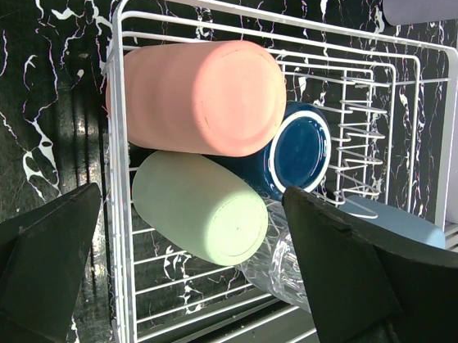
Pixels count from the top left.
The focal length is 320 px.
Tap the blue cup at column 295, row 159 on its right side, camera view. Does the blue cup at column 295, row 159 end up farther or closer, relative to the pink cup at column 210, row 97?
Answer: closer
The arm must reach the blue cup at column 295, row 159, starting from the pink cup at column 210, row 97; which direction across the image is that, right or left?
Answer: right
